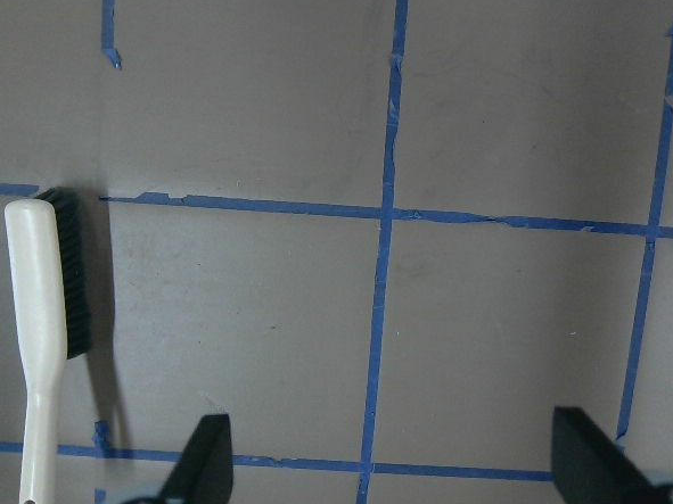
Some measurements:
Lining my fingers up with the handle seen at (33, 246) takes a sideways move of 25.4 cm to the left.
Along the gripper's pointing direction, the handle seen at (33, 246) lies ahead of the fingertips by 24.8 cm.
